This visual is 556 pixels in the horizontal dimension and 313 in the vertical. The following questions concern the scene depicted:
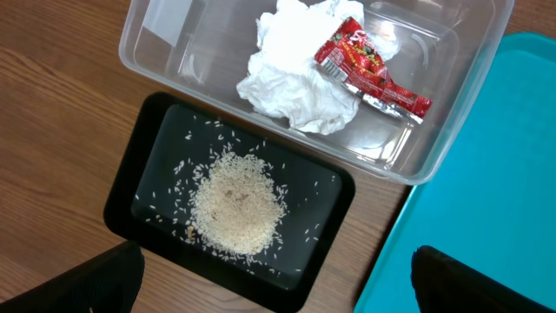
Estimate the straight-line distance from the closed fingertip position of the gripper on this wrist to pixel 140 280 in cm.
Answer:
4.7

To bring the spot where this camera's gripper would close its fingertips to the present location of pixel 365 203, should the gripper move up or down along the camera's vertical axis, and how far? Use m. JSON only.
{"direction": "down", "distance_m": 0.023}

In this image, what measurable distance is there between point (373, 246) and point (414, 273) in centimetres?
27.8

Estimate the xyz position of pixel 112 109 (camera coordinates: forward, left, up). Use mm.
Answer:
(387, 230, 67)

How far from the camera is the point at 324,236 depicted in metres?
0.357

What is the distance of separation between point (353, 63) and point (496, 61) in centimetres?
17.0

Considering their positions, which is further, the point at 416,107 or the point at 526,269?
the point at 526,269

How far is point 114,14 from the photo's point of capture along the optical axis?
1.255ft

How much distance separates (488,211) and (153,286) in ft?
1.465

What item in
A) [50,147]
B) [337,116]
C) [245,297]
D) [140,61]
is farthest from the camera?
[50,147]

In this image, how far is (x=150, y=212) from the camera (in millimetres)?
386

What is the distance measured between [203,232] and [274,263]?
103mm

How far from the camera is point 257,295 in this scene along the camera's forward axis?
36.4 centimetres

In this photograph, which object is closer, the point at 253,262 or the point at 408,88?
the point at 408,88

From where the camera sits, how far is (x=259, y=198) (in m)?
0.364

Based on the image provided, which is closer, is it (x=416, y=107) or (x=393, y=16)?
(x=416, y=107)

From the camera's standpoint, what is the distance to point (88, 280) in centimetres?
6.8

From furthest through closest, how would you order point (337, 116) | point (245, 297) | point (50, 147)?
point (50, 147), point (245, 297), point (337, 116)

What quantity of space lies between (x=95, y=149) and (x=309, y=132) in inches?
11.77

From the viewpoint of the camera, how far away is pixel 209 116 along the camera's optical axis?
1.204ft

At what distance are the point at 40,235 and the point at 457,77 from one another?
1.972 ft

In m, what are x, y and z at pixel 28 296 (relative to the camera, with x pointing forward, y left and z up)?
(0.058, 0.052, -0.029)

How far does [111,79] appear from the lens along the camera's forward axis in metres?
0.386

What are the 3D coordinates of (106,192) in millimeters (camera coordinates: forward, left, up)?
(394, 243, -49)

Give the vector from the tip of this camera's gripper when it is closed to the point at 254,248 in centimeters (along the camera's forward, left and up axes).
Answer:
(27.4, 3.1, -8.4)

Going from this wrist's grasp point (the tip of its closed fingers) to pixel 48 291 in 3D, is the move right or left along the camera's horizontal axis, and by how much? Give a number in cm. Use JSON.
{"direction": "left", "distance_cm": 4.9}

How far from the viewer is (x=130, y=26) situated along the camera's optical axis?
270 mm
